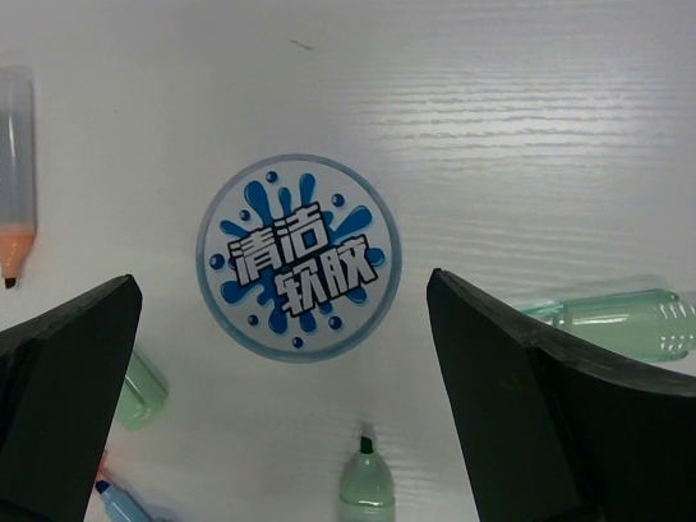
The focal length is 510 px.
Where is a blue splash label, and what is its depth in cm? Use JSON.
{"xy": [299, 254], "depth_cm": 22.5}
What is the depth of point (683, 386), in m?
0.07
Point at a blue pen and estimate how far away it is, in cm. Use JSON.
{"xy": [109, 493], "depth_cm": 23.2}
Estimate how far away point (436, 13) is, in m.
0.21
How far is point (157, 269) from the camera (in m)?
0.24
